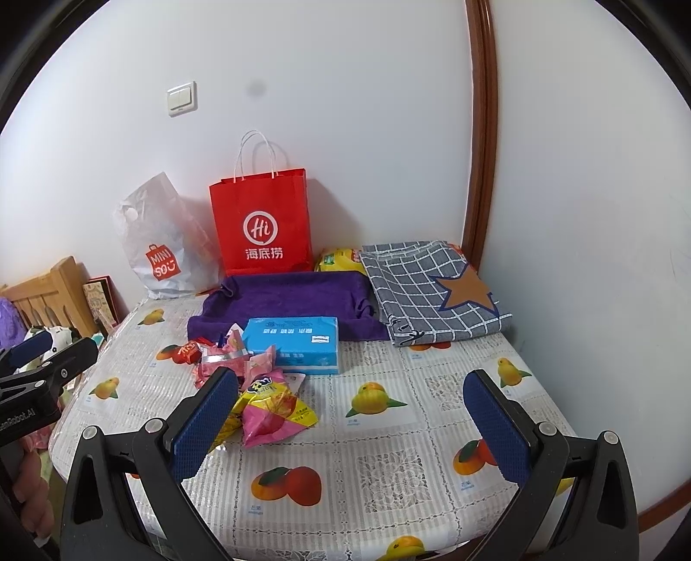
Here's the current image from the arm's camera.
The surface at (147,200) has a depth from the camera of 43.5 cm.
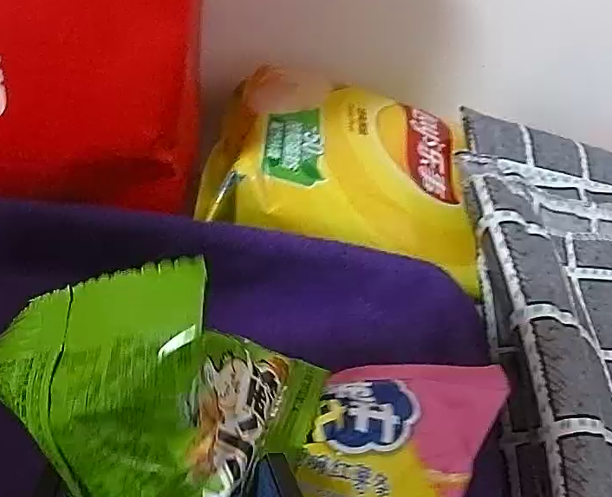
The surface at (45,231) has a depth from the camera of 19.5 cm.
